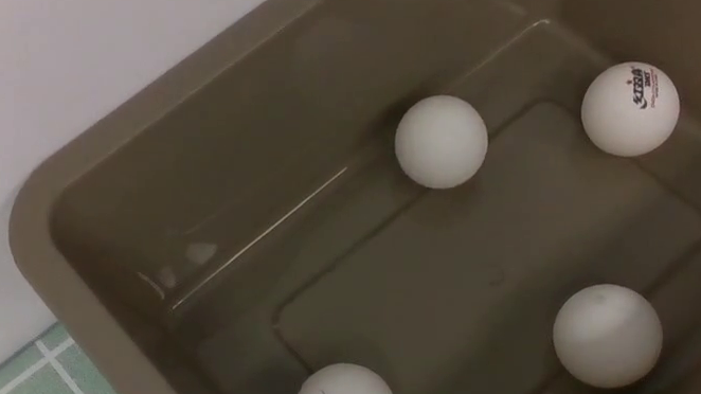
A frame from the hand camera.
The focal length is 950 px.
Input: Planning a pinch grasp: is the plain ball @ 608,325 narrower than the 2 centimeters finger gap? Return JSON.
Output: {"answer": false}
